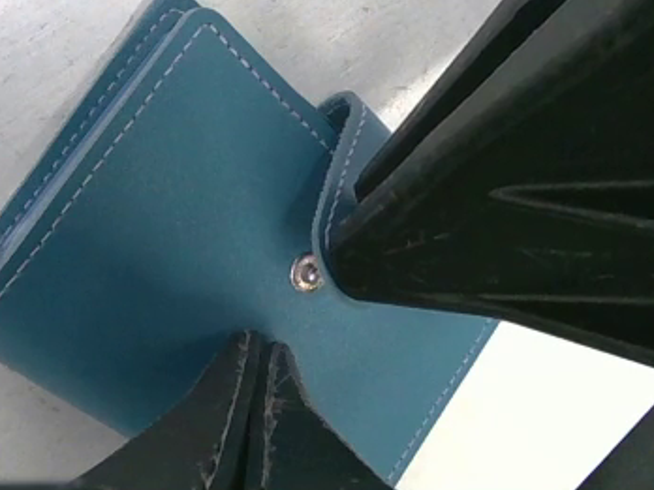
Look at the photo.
Give me the depth of pixel (57, 4). Measure in mm. Answer: About 134mm.
Out of pixel (626, 117) and pixel (307, 325), which one is the farther away? Answer: Pixel (307, 325).
Quick one: depth of pixel (378, 308) in mm? Answer: About 161mm.
Depth estimate for pixel (463, 57), please. Measure in mm. Answer: About 116mm.
Please report the distance between the lens and pixel (0, 72). Measure in mm. Answer: About 131mm.
What's the distance to pixel (181, 171) from the camera position in mm? Answer: About 134mm.
How much is the distance from pixel (307, 325) to pixel (181, 171) in mm? Answer: About 42mm.
